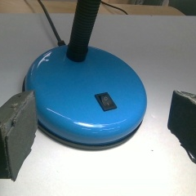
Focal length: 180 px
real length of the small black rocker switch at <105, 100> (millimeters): 20
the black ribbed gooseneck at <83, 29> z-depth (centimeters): 18.3
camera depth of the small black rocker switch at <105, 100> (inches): 6.9
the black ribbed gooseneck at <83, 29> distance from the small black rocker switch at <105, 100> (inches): 3.1
